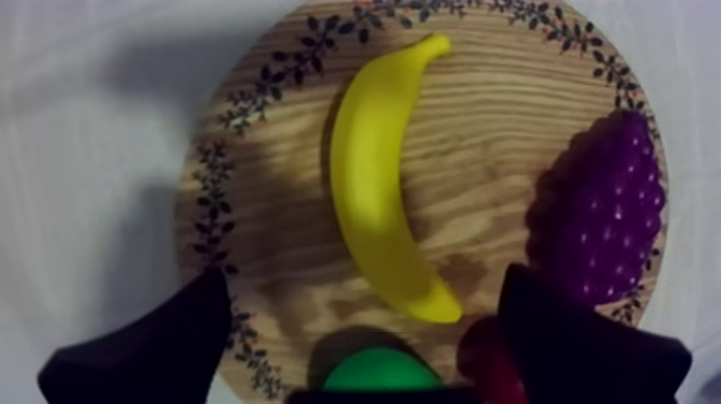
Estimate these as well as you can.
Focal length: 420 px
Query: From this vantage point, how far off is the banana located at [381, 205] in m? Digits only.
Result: 0.19
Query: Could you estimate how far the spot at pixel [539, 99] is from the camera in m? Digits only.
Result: 0.23
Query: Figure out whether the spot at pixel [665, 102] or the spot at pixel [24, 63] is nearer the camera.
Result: spot at pixel [24, 63]
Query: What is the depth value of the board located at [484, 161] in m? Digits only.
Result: 0.24
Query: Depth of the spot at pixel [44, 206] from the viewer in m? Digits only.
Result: 0.21
